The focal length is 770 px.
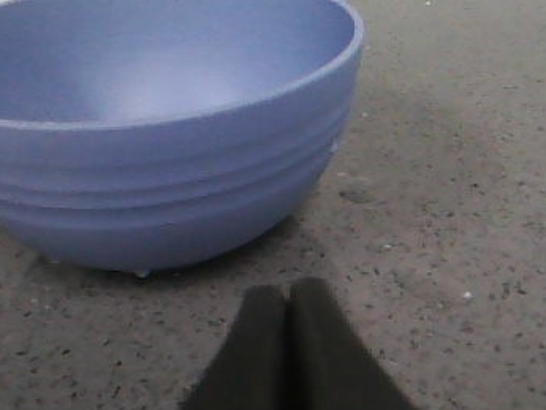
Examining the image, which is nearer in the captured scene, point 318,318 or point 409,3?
point 318,318

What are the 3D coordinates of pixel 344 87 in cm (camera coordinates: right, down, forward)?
(2.1, -3.5, 22.9)

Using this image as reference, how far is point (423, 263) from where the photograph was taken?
0.259 metres

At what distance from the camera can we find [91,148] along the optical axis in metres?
0.194

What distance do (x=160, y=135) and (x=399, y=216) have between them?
120mm

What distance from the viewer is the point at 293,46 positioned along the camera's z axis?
0.295 metres

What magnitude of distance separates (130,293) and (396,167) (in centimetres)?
12.4

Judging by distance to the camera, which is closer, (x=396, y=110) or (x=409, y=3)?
(x=396, y=110)

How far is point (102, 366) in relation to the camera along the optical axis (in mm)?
226

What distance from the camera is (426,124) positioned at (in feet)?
1.157

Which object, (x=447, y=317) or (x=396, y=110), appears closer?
(x=447, y=317)

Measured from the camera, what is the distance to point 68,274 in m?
0.266

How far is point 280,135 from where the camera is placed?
21.1cm

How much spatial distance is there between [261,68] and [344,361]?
0.229m

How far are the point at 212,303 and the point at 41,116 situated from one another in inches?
4.51

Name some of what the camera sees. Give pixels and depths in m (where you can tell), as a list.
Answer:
- speckled grey counter (538, 239): 0.268 m
- lighter blue ribbed bowl (136, 121)

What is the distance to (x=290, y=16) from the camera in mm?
295

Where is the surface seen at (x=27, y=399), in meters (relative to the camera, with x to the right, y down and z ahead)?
(-0.066, 0.052, 0.217)
